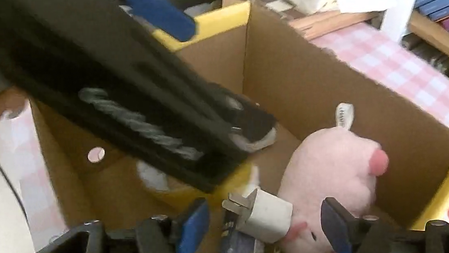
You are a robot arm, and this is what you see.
### Should the camera swing left or right to carry the pink plush toy away from the centre of the view?
left

### Does a band rising from the image's bottom edge touch the white plug adapter before it touches the pink plush toy?
yes

### Trimming the picture strip by strip from its bottom, does the pink plush toy survive longer than the white plug adapter?
yes

### If arms enter from the left and right edges of the photo and the nearer arm always does the grasp, should the left arm take the pink plush toy?
no

